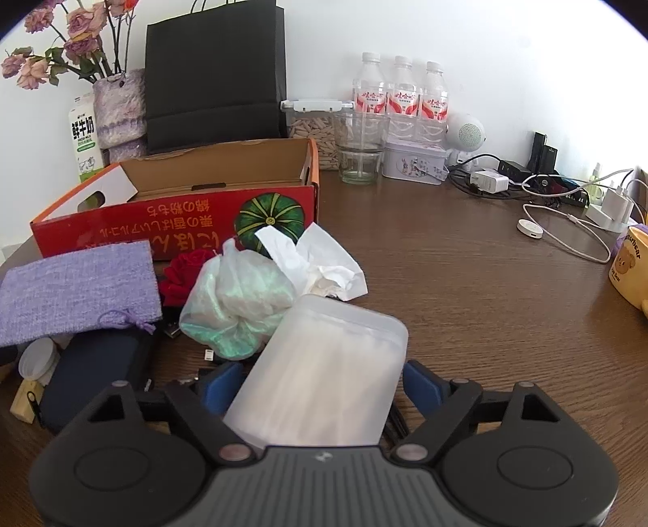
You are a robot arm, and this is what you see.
Depth ordering question: the surface at [220, 240] in front of the surface at [382, 195] relative to the camera?
yes
How far is the surface at [472, 232] from where the picture was taken? Answer in a sentence.
It's 12.9 inches away.
Between the surface at [220, 240] and the surface at [262, 148], how far is it? Tell me briefly.
Around 7.7 inches.
